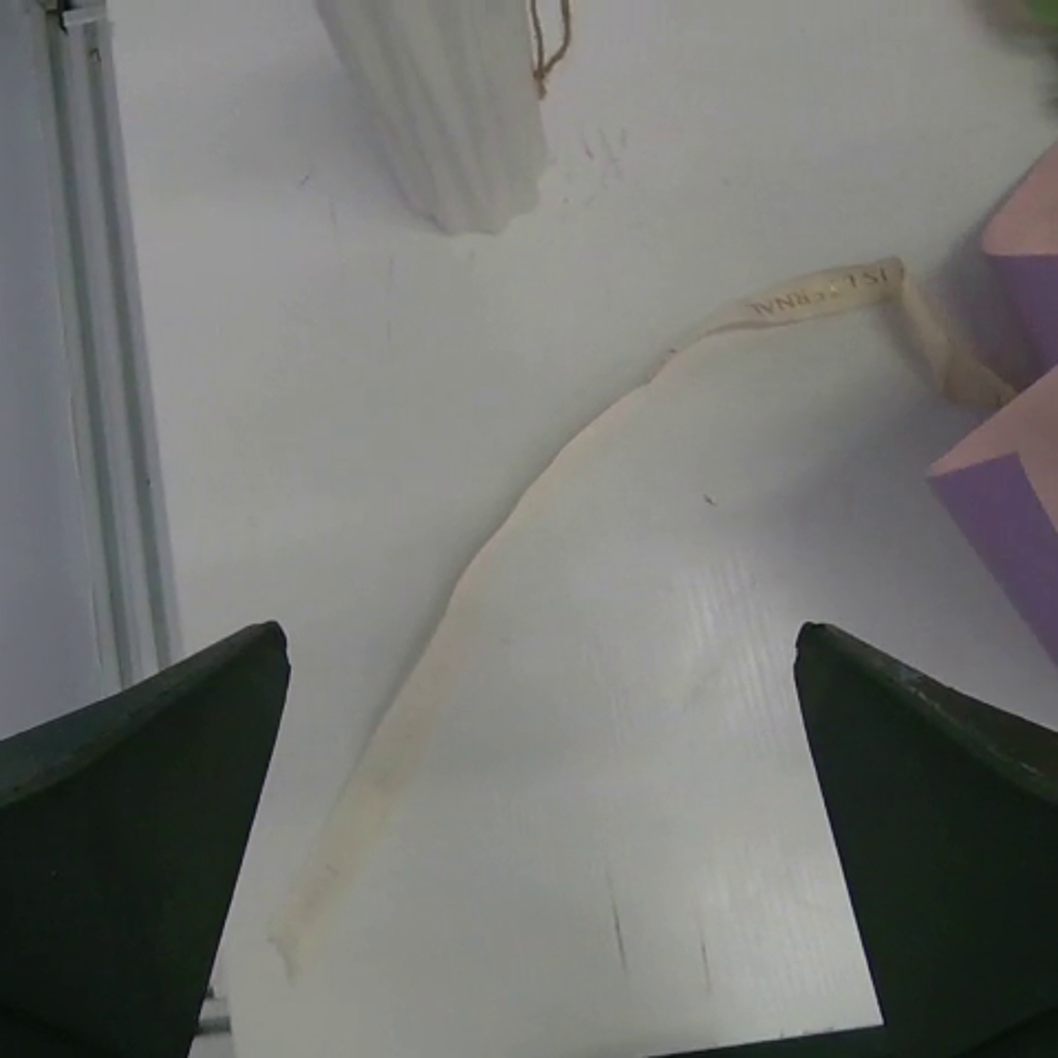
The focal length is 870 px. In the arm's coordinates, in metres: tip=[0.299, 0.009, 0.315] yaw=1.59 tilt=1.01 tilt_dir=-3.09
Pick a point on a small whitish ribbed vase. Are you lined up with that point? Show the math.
Small whitish ribbed vase: at (441, 67)
Where the gripper would land, going straight down: (583, 646)
Error right in the picture ≈ -0.048 m
Error up in the picture ≈ 0.219 m
Picture right, in the arm's axes = (cos(yaw), sin(yaw)) = (cos(1.59), sin(1.59)) = (-0.019, 1.000)
Picture up, in the arm's axes = (-sin(yaw), cos(yaw)) = (-1.000, -0.019)
Move = error right × picture right + error up × picture up = -0.048 × (-0.019, 1.000) + 0.219 × (-1.000, -0.019) = (-0.218, -0.052) m
New position = tip + move = (0.299, 0.009) + (-0.218, -0.052) = (0.081, -0.043) m
Length of the move = √((-0.218)² + (-0.052)²) = 0.224 m
Lined up (within 0.02 m)? 0.224 ≥ 0.02, so no
